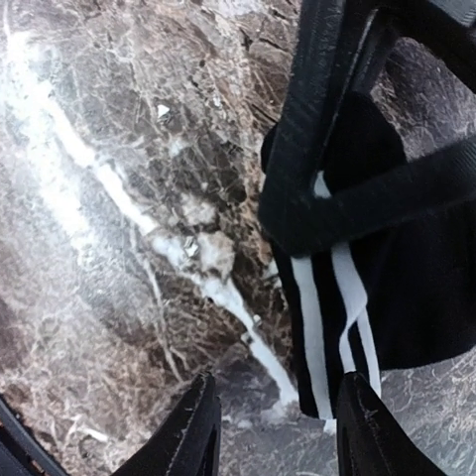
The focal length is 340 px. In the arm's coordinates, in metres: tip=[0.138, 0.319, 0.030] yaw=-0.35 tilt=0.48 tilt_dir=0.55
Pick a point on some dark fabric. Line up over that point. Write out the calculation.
Dark fabric: pixel (439, 273)
Where the gripper would land: (261, 380)
Gap right in the picture ≈ 0.072 m
Gap up in the picture ≈ 0.035 m
Picture right, in the arm's axes = (cos(yaw), sin(yaw)) = (cos(-0.35), sin(-0.35)) = (0.939, -0.343)
Picture up, in the arm's axes = (-sin(yaw), cos(yaw)) = (0.343, 0.939)
Move = gap right * picture right + gap up * picture up = 0.072 * (0.939, -0.343) + 0.035 * (0.343, 0.939) = (0.080, 0.008) m
Goal = tip + move = (0.138, 0.319) + (0.080, 0.008) = (0.218, 0.327) m
Length of the move = sqrt(0.080^2 + 0.008^2) = 0.080 m
Already lined up (within 0.02 m)? 0.080 >= 0.02, so no
